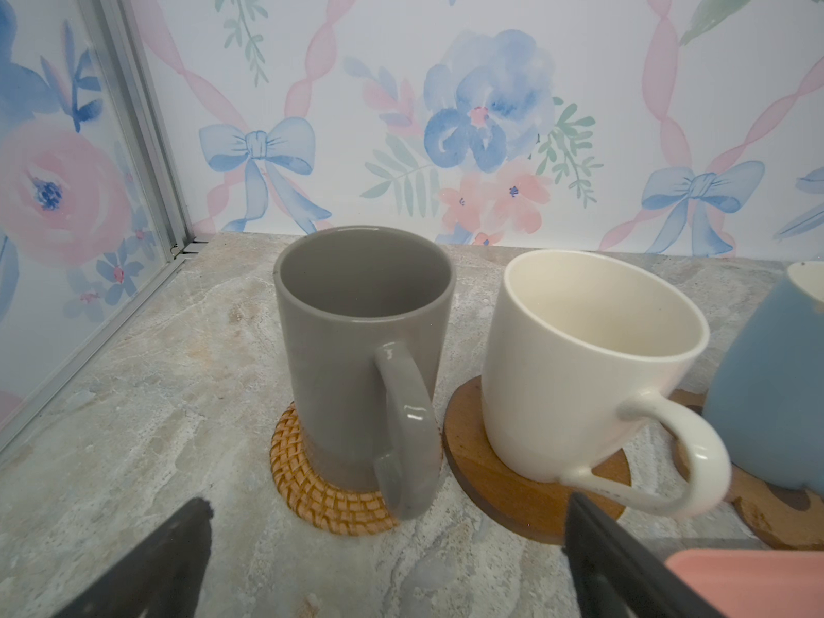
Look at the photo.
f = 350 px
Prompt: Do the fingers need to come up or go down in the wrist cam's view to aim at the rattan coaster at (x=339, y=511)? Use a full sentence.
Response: Pointing the TCP at the rattan coaster at (x=339, y=511) means moving it in the image down.

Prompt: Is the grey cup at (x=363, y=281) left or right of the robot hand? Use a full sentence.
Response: Aligning the TCP with the grey cup requires a shift to the left.

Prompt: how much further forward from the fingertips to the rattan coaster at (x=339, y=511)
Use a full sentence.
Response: The axial distance from the jaws to the rattan coaster at (x=339, y=511) is 5.6 centimetres.

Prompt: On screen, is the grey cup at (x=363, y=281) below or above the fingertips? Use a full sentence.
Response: In the camera image, the grey cup at (x=363, y=281) is above the fingertips.

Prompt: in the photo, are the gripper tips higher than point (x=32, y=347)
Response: No.

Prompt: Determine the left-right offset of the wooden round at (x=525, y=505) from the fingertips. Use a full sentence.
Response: To line the gripper up with the wooden round at (x=525, y=505), it needs to move 7.5 centimetres right.

